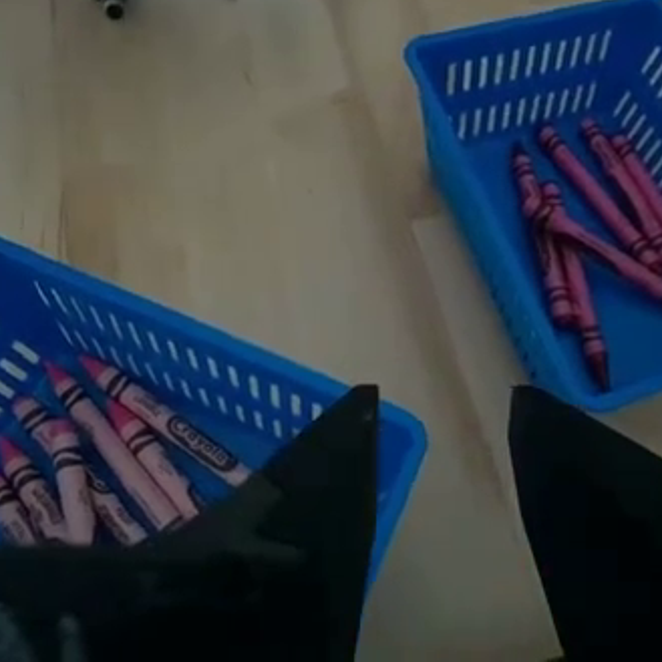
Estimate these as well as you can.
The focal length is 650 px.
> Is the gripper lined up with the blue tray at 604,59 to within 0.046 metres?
nope
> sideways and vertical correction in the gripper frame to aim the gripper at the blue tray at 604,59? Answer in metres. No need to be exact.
0.08 right and 0.06 up
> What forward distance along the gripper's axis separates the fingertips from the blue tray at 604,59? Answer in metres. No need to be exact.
0.20
